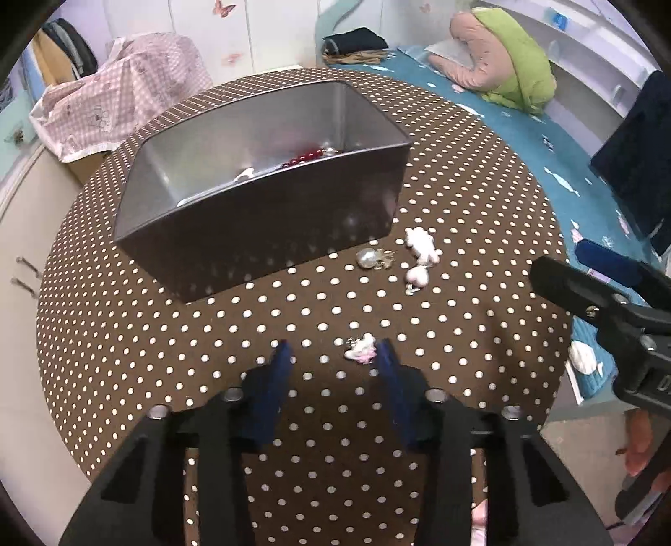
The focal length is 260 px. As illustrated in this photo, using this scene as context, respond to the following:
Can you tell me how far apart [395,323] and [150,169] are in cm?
18.2

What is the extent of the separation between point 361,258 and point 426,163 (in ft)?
0.39

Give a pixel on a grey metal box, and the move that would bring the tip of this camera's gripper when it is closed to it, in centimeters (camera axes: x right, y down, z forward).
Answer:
(260,235), offset (-3.5, -5.6, -1.5)

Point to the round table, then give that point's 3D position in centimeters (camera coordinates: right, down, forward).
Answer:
[126,336], at (-14.3, 3.7, 13.0)

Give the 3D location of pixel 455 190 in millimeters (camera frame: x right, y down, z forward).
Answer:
(94, -73, 182)

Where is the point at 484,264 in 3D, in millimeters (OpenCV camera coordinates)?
(98, -12, 152)

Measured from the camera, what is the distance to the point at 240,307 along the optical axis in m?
0.14

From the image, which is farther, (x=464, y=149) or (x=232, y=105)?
(x=464, y=149)

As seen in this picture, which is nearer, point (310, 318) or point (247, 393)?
point (247, 393)

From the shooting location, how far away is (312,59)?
1.15 metres

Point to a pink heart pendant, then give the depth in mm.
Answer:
(417,277), 138 mm

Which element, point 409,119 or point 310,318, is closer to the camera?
point 310,318

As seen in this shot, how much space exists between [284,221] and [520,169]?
0.822 ft

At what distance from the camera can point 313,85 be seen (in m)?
0.14

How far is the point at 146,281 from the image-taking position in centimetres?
14.8

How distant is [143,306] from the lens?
140 mm

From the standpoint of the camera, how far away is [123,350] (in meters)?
0.13

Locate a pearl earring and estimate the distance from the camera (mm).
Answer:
[369, 257], 144 mm

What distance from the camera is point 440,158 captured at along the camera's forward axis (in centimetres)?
20.0

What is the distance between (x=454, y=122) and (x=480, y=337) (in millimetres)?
248

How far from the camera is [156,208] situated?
132 mm
